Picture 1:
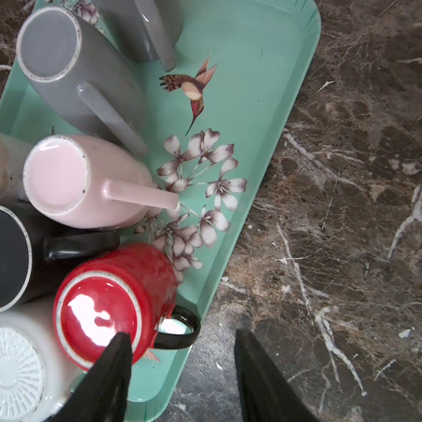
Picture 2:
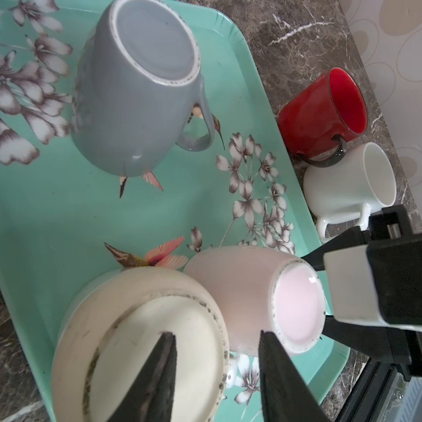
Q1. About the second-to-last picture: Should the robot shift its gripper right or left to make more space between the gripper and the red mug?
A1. right

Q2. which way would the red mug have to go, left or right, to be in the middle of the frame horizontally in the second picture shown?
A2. left

